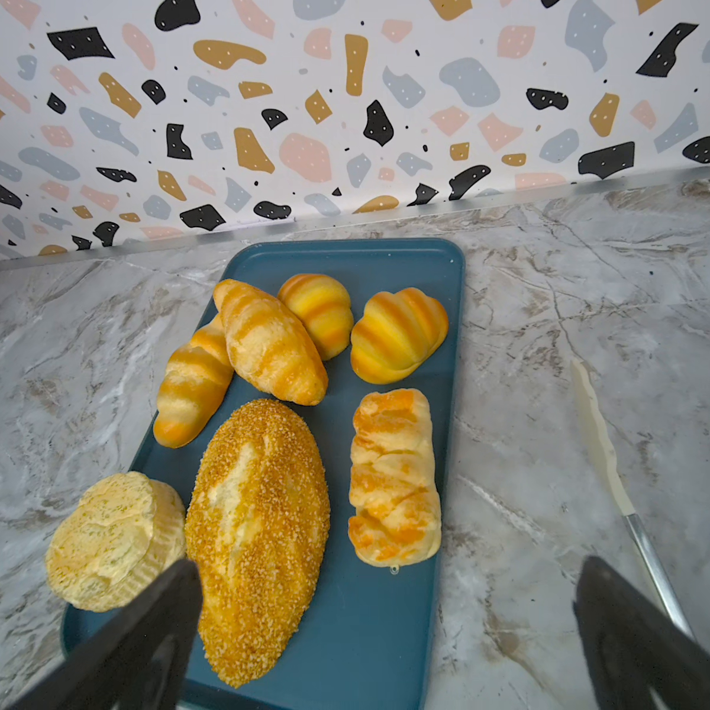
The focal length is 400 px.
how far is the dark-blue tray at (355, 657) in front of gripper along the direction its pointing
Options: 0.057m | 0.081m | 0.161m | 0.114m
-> 0.081m
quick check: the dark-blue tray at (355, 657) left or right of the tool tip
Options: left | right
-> left
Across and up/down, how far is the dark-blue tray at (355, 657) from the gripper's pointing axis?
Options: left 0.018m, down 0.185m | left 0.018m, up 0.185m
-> left 0.018m, down 0.185m
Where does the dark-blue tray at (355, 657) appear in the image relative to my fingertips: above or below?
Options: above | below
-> below
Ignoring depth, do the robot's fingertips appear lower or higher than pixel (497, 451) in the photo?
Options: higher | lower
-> lower
